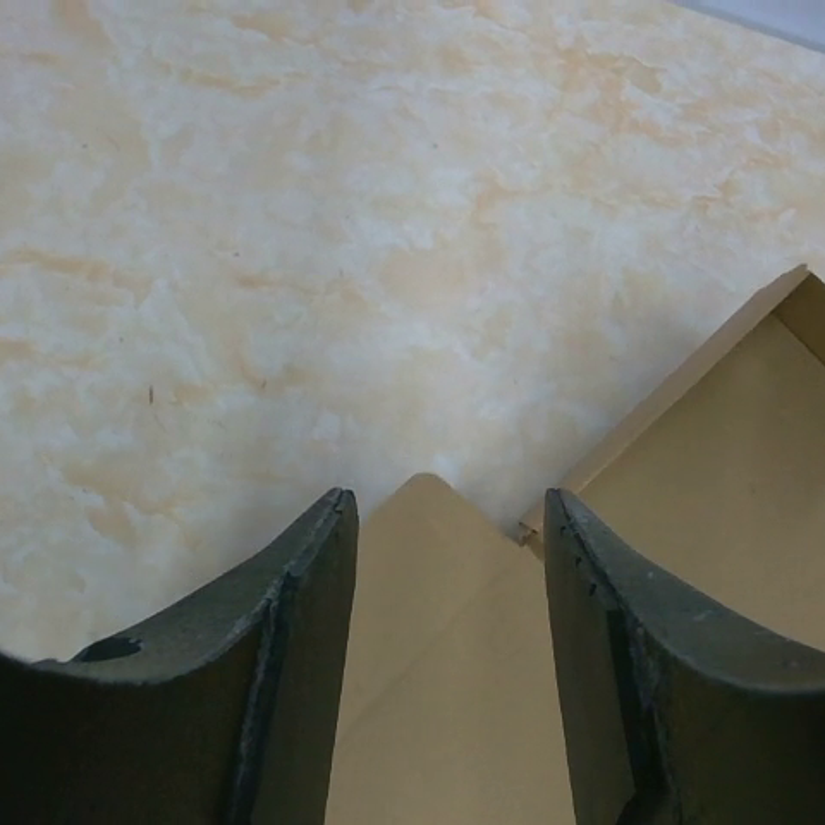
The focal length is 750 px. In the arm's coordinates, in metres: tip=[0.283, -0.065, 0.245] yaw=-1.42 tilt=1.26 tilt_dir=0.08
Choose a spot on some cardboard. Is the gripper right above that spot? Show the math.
Cardboard: at (772, 476)
Where the gripper would land: (343, 625)
Error right in the image ≈ 0.220 m
Error up in the image ≈ 0.078 m
Image right, in the arm's axes = (cos(yaw), sin(yaw)) = (cos(-1.42), sin(-1.42)) = (0.150, -0.989)
Image up, in the arm's axes = (-sin(yaw), cos(yaw)) = (0.989, 0.150)
Move = error right × image right + error up × image up = 0.220 × (0.150, -0.989) + 0.078 × (0.989, 0.150) = (0.110, -0.206) m
Goal = tip + move = (0.283, -0.065) + (0.110, -0.206) = (0.393, -0.271) m
Length of the move = √(0.110² + (-0.206)²) = 0.234 m
Lined up (within 0.02 m)? 0.234 ≥ 0.02, so no
